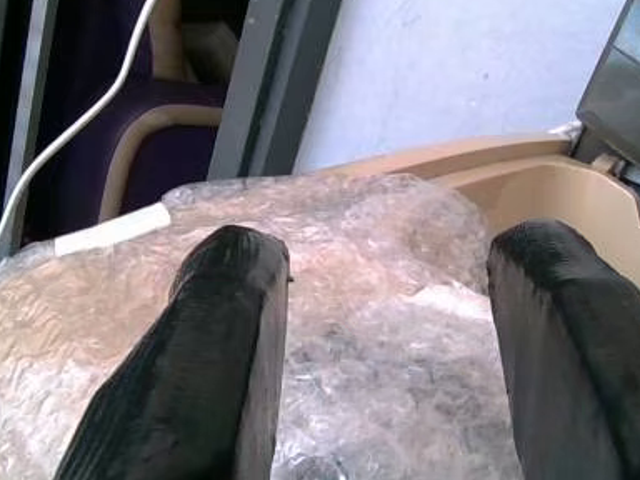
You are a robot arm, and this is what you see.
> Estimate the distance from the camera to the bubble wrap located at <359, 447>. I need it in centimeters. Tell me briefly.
Looks like 12.4 centimetres.
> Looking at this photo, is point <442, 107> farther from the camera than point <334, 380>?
Yes
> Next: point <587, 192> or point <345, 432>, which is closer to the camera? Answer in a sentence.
Point <345, 432> is the nearer one.
